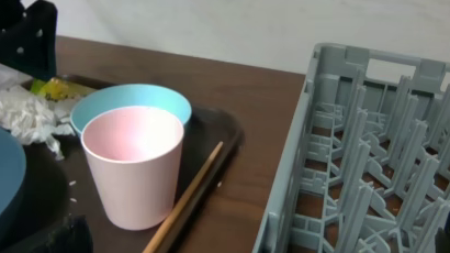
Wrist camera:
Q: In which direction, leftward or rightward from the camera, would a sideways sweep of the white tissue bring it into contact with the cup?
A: rightward
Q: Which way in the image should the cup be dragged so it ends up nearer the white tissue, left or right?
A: left
